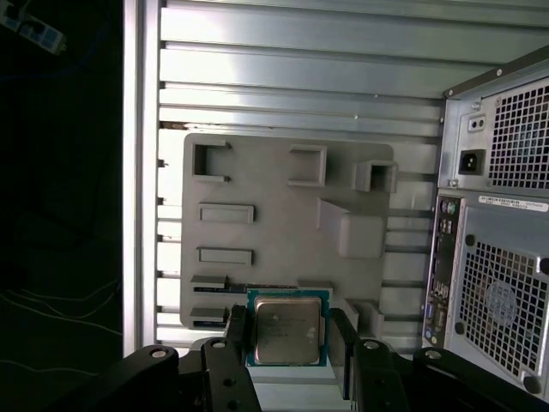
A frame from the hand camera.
How far away from the viewer does the spot at pixel <157, 295> sit?
A) 0.683 m
B) 1.241 m
C) 0.376 m
Answer: C) 0.376 m
depth from camera for the spot at pixel <462, 281>
A) 0.486 m
B) 0.305 m
Answer: B) 0.305 m
Which is the far one, the spot at pixel <29, 93> or the spot at pixel <241, 77>?
A) the spot at pixel <241, 77>
B) the spot at pixel <29, 93>
Answer: B) the spot at pixel <29, 93>
Camera distance of the spot at pixel <508, 78>?
A) 0.265 m
B) 0.157 m
Answer: A) 0.265 m
Determine whether the spot at pixel <89, 360> is positioned at a distance of less than 2 m from the camera.
A) No
B) Yes
Answer: B) Yes
